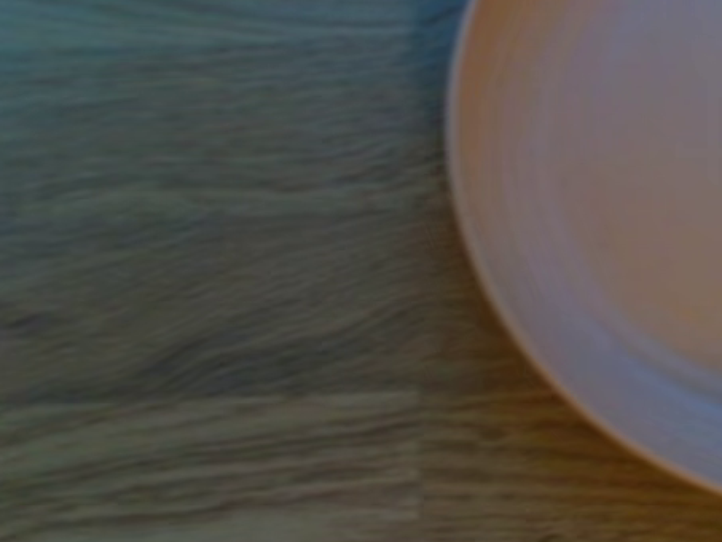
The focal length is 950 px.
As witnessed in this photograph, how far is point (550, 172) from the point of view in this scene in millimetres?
279

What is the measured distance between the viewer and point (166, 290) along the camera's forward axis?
0.939 feet

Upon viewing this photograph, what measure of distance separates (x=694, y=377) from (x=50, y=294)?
18.9 cm

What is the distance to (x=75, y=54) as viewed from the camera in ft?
0.977

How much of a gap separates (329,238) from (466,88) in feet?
0.195

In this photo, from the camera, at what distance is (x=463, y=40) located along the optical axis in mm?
271

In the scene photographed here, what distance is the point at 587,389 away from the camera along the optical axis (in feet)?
0.850

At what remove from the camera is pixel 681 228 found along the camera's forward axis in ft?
0.908

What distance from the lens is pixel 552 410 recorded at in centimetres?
27.8

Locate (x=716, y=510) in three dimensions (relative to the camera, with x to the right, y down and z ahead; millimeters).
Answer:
(100, 68, 273)

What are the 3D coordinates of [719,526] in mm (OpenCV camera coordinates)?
(101, 72, 273)

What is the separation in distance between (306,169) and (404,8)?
0.059 metres

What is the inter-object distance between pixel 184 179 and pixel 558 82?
115 millimetres

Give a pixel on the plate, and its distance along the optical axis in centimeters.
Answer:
(673, 198), 27.8 centimeters

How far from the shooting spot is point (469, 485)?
275 millimetres
